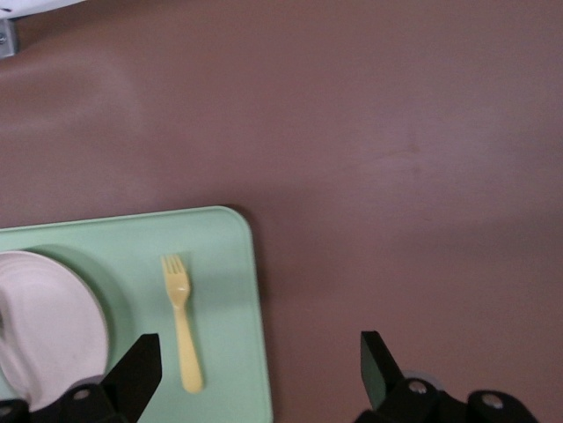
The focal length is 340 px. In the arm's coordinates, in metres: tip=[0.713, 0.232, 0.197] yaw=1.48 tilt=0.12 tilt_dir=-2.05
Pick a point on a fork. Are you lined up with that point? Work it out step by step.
Fork: pixel (179, 288)
Where the gripper would land: (293, 257)
Offset right in the image ≈ -0.125 m
Offset up in the image ≈ -0.036 m
Image right, in the arm's axes = (cos(yaw), sin(yaw)) = (cos(1.48), sin(1.48)) = (0.091, 0.996)
Image up, in the arm's axes = (-sin(yaw), cos(yaw)) = (-0.996, 0.091)
Move = offset right · image right + offset up · image up = -0.125 · (0.091, 0.996) + (-0.036) · (-0.996, 0.091) = (0.024, -0.128) m
New position = tip + move = (0.713, 0.232) + (0.024, -0.128) = (0.737, 0.104) m
Length of the move = √(0.024² + (-0.128)²) = 0.130 m
Lined up (within 0.02 m)? 0.130 ≥ 0.02, so no
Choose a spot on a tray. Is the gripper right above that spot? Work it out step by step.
Tray: pixel (114, 253)
Where the gripper would land: (293, 257)
Offset right in the image ≈ -0.198 m
Offset up in the image ≈ 0.002 m
Image right, in the arm's axes = (cos(yaw), sin(yaw)) = (cos(1.48), sin(1.48)) = (0.091, 0.996)
Image up, in the arm's axes = (-sin(yaw), cos(yaw)) = (-0.996, 0.091)
Move = offset right · image right + offset up · image up = -0.198 · (0.091, 0.996) + 0.002 · (-0.996, 0.091) = (-0.020, -0.197) m
New position = tip + move = (0.713, 0.232) + (-0.020, -0.197) = (0.693, 0.035) m
Length of the move = √((-0.020)² + (-0.197)²) = 0.198 m
Lined up (within 0.02 m)? 0.198 ≥ 0.02, so no
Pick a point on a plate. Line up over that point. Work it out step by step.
Plate: pixel (54, 332)
Where the gripper would land: (293, 257)
Offset right in the image ≈ -0.271 m
Offset up in the image ≈ -0.088 m
Image right, in the arm's axes = (cos(yaw), sin(yaw)) = (cos(1.48), sin(1.48)) = (0.091, 0.996)
Image up, in the arm's axes = (-sin(yaw), cos(yaw)) = (-0.996, 0.091)
Move = offset right · image right + offset up · image up = -0.271 · (0.091, 0.996) + (-0.088) · (-0.996, 0.091) = (0.063, -0.278) m
New position = tip + move = (0.713, 0.232) + (0.063, -0.278) = (0.776, -0.046) m
Length of the move = √(0.063² + (-0.278)²) = 0.285 m
Lined up before the move (within 0.02 m)? 0.285 ≥ 0.02, so no
